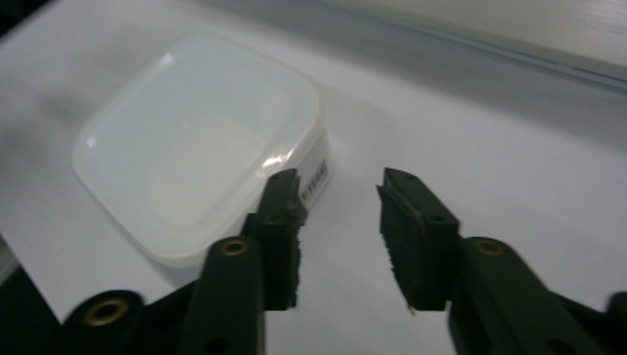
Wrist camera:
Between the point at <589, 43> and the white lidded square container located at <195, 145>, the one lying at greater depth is the point at <589, 43>.
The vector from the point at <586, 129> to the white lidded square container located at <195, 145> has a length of 22 cm.
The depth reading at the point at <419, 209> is 8 cm.
